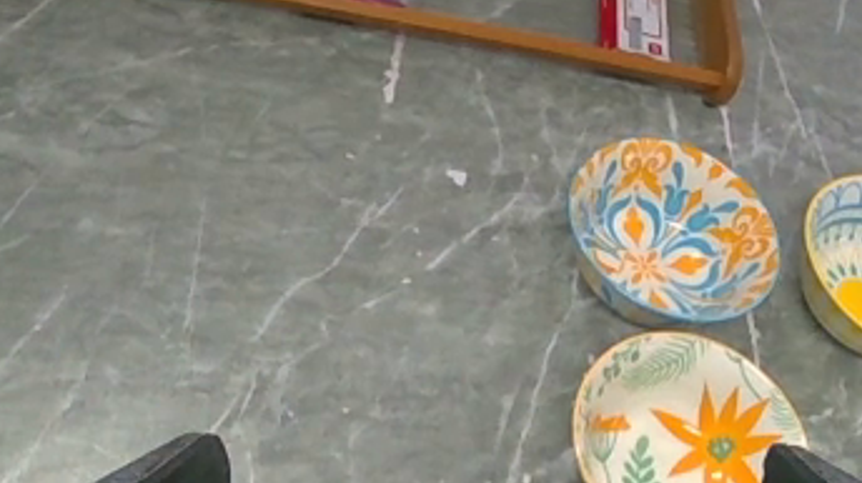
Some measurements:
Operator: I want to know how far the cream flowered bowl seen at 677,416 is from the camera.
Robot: 51.2 centimetres
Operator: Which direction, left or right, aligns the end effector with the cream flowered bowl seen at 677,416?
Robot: right
